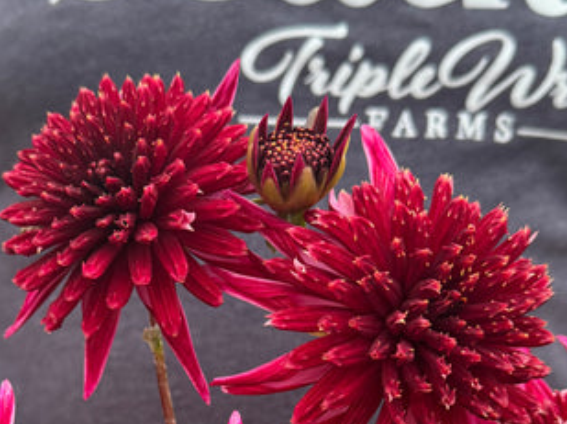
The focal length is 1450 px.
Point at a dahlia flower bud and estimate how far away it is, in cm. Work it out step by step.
Position in the image: (296, 160)
Opposite edges: (263, 200), (349, 118)
Apparent size = √((349 − 263)² + (200 − 118)²) = 119 px
Physical size ≈ 3.9 cm
Depth = focal length × physical size ÷ apparent size = 1450 × 3.9 ÷ 119 = 47.5 cm
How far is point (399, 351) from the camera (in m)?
0.439
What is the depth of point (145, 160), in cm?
46.3
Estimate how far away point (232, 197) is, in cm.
47.7
